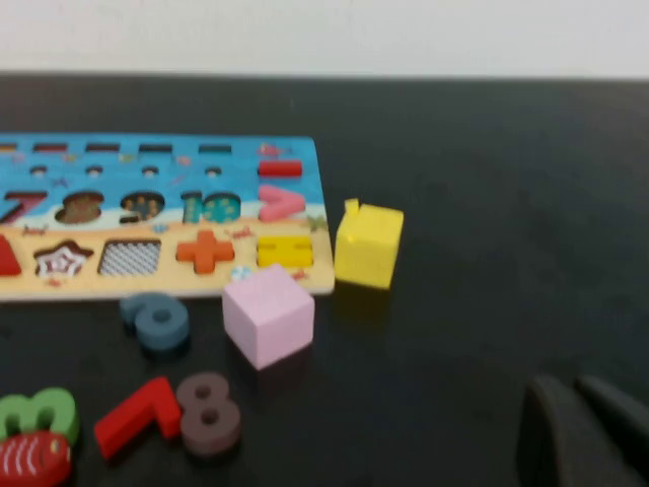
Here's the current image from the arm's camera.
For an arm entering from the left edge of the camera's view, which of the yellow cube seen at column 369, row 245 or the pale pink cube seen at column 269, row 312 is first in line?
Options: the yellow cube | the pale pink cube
the pale pink cube
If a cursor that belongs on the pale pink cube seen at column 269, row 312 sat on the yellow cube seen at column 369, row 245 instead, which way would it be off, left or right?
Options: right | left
right
